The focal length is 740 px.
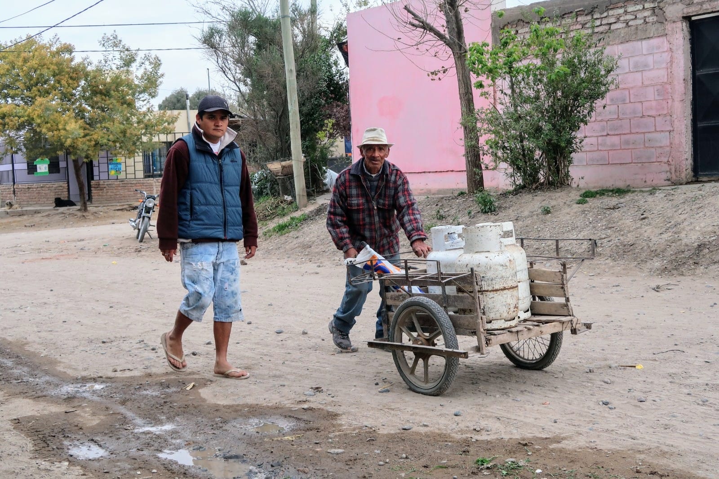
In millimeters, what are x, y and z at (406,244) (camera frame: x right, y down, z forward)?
(884, 96, 13867)

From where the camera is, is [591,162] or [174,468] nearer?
[174,468]

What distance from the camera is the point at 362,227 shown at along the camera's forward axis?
639cm

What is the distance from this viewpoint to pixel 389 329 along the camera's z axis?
5492 millimetres

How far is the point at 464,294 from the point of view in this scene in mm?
5078

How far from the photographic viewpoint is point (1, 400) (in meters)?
5.54

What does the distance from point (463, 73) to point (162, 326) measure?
27.4ft

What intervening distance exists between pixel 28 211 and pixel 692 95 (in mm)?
28013

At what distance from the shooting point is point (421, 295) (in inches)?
210

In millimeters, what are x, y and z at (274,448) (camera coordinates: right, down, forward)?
(-488, 1196, 4262)

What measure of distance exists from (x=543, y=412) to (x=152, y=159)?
114ft

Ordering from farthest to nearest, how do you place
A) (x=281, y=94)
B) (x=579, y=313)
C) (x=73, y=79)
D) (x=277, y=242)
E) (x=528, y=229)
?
(x=73, y=79)
(x=281, y=94)
(x=277, y=242)
(x=528, y=229)
(x=579, y=313)

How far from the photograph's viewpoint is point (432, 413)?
4766mm

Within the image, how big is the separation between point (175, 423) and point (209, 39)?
18.8 meters

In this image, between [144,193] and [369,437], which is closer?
[369,437]

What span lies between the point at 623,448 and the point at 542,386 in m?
1.31

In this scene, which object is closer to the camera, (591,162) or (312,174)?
(591,162)

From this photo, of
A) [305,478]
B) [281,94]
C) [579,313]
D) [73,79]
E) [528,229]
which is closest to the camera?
[305,478]

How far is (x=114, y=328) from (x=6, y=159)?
31624 mm

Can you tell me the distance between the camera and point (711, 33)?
12.1 metres

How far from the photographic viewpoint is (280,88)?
2038 cm

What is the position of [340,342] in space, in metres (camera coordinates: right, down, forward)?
(-0.17, 0.92, 6.69)

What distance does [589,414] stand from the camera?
15.0ft
